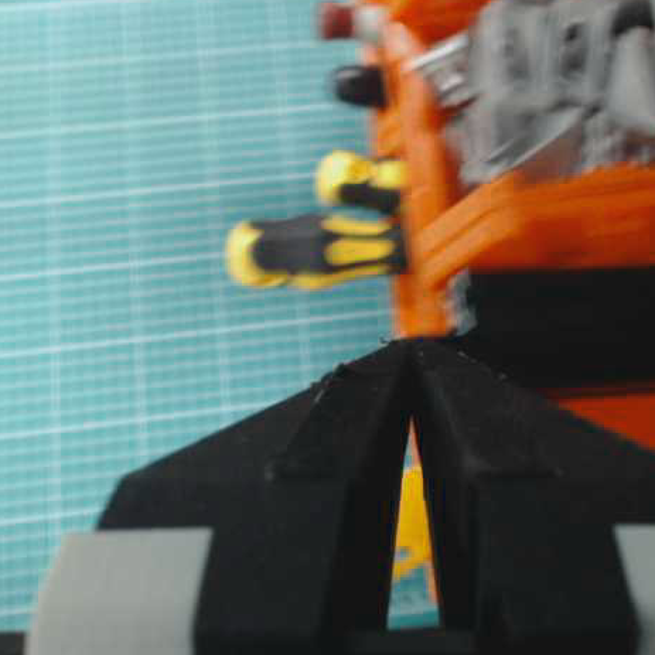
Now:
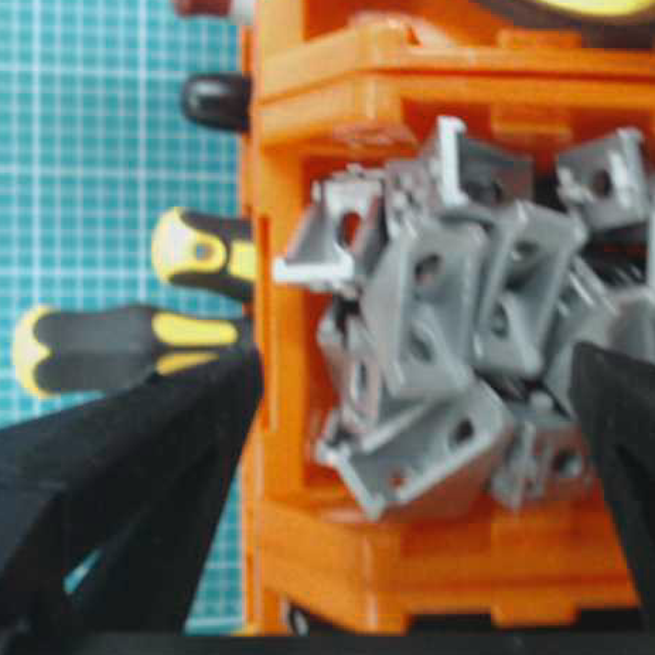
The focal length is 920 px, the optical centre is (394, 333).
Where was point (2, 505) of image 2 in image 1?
on the gripper
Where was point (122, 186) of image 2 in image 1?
hidden
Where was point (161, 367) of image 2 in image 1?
[335, 248]
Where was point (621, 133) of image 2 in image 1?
out of view
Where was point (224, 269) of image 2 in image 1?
[368, 182]
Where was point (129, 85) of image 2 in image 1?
[281, 187]
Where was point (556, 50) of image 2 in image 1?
out of view
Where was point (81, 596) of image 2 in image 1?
on the gripper
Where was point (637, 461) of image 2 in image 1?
on the gripper
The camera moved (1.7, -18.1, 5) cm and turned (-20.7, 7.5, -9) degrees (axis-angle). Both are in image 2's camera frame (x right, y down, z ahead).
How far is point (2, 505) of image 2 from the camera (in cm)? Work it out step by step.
Same point in image 1: it moves with the camera, so can't triangulate
Estimated depth ≈ 8.2 cm
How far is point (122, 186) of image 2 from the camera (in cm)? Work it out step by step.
Same point in image 1: hidden, so can't triangulate
Estimated depth ≈ 43.8 cm
